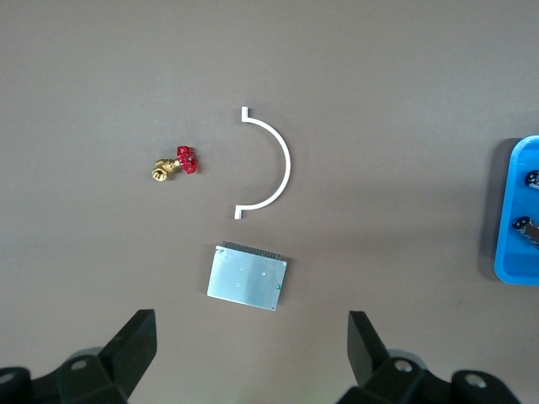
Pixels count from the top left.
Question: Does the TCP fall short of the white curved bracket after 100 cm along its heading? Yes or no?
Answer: No

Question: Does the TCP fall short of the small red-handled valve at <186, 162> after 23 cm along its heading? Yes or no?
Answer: Yes

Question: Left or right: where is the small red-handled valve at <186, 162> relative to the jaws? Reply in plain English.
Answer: Easy: left.

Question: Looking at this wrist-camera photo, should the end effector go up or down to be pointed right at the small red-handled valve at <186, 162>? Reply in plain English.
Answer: Up, as the camera sees it.

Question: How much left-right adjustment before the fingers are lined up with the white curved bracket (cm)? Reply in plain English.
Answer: Looks like 5 cm to the left.

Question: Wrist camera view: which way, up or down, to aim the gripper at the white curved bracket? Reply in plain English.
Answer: It has to go up to point at the white curved bracket.

